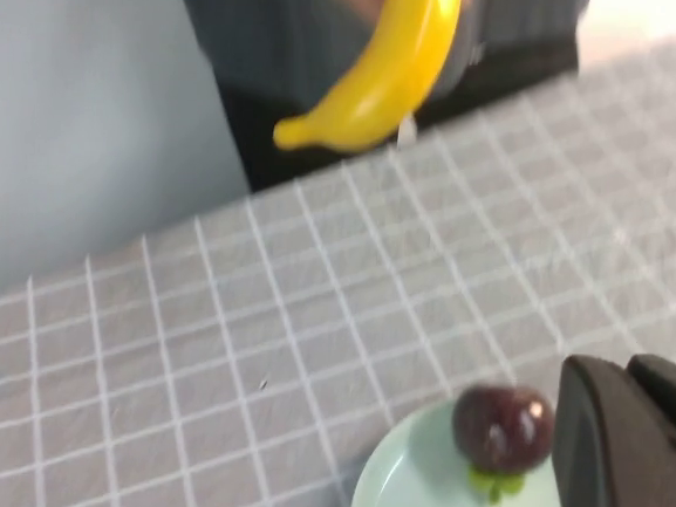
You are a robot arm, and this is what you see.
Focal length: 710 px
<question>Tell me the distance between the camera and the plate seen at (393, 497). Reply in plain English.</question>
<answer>Close to 46.3 cm.</answer>
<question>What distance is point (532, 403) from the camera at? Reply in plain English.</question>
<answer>Its depth is about 44.4 cm.</answer>
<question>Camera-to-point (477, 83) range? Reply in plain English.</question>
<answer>Point (477, 83) sits about 75.3 cm away.</answer>
